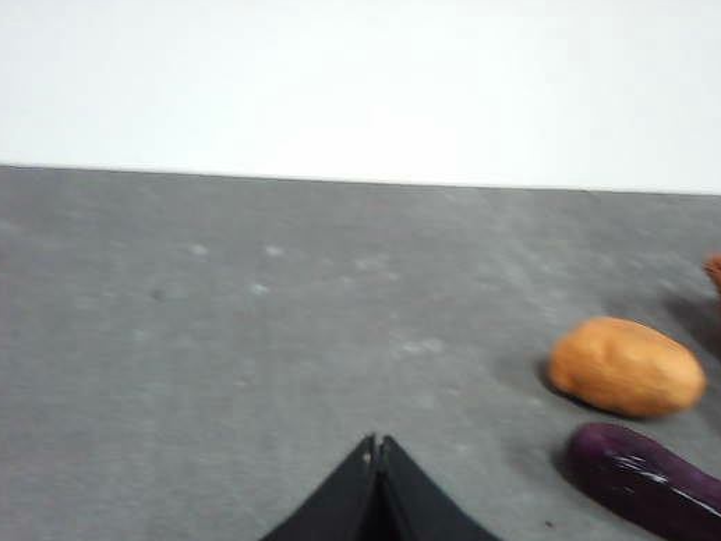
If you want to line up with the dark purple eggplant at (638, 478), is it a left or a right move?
Right, as far as I can tell.
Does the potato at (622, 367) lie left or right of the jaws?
Should be right.
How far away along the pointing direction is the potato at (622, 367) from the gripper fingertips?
Close to 24.8cm.
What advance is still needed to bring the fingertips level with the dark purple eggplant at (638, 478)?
16.8cm ahead.
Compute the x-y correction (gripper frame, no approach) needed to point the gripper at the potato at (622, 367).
You'd move 15.3cm to the right and 8.9cm down.
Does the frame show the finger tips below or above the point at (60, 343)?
The finger tips appear below the point at (60, 343) in the frame.
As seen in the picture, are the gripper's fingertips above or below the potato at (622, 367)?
In the picture, the gripper's fingertips are below the potato at (622, 367).
